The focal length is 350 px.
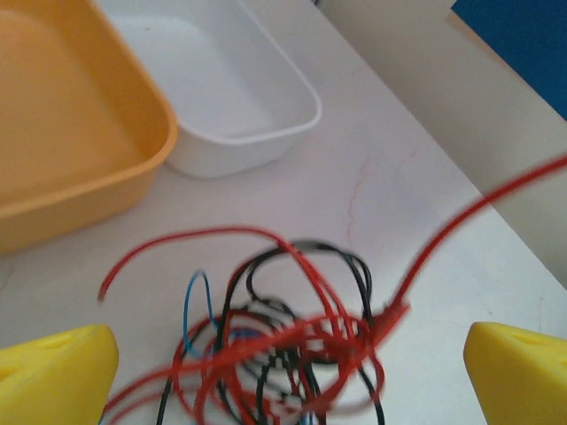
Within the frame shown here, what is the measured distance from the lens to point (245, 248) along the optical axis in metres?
0.29

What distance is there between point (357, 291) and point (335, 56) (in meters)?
0.40

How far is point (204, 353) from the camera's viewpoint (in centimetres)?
23.0

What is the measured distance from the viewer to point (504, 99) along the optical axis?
0.53m

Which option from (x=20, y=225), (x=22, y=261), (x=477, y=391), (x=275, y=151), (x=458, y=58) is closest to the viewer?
(x=477, y=391)

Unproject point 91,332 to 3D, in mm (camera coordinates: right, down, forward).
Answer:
(-48, 30, 85)

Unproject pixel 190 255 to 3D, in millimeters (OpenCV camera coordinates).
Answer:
(-72, 33, 265)

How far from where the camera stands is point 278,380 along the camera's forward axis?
0.799 feet

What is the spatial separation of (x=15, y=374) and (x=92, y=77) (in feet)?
0.96

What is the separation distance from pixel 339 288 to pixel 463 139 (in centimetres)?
41.7

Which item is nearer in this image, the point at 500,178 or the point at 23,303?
the point at 23,303

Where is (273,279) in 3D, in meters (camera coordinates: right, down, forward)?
(-0.009, 0.055, 0.286)

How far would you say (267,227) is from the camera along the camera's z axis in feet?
1.02

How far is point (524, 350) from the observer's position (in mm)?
73

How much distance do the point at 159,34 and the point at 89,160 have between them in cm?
19.7

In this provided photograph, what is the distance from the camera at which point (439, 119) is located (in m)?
0.60

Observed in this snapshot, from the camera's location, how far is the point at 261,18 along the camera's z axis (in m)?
0.52

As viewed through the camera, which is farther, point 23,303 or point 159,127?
point 159,127

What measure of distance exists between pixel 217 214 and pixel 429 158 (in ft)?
1.16

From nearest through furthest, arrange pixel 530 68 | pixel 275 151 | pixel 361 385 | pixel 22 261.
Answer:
pixel 22 261 < pixel 361 385 < pixel 275 151 < pixel 530 68

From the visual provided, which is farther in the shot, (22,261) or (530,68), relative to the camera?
(530,68)

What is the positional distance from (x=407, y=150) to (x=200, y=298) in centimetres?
37.2

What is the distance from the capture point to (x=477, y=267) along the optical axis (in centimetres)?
41.8
